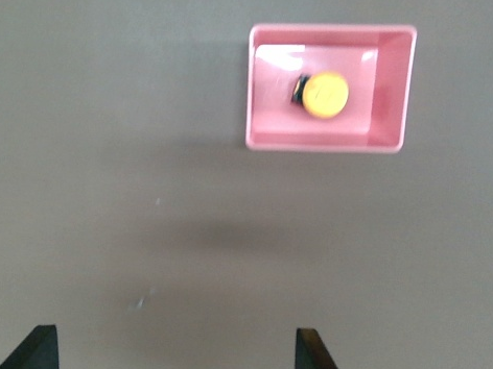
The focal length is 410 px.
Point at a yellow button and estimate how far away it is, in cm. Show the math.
Position in the image: (326, 95)
Edge pixels: (314, 114), (335, 73)
Apparent size = sqrt((335 - 314)**2 + (114 - 73)**2) = 46 px
Actual size ~ 3.8 cm
Distance = focal length * actual size / apparent size = 410 * 3.8 / 46 = 33.9 cm
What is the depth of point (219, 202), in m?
0.464
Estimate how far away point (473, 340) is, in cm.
48.8
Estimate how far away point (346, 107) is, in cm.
43.0
